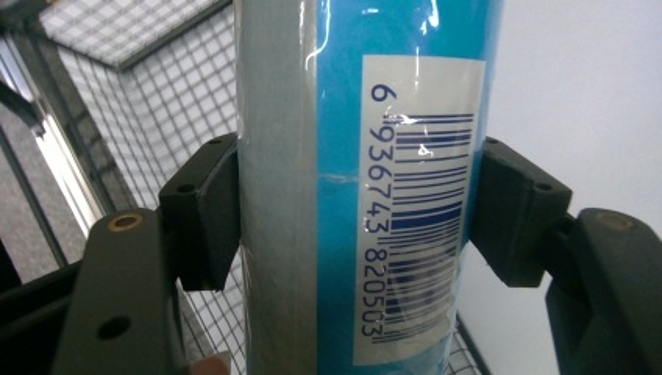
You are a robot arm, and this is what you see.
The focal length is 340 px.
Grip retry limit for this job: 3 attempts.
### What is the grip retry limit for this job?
3 attempts

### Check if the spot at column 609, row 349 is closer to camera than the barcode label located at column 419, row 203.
yes

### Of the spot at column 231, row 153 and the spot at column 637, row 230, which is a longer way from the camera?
the spot at column 231, row 153

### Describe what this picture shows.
A black gripper holds a shiny grey and blue cylindrical package with a white barcode label, in front of a wire mesh basket or rack and a pale flat surface.

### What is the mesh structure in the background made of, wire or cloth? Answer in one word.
Wire

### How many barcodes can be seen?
One barcode

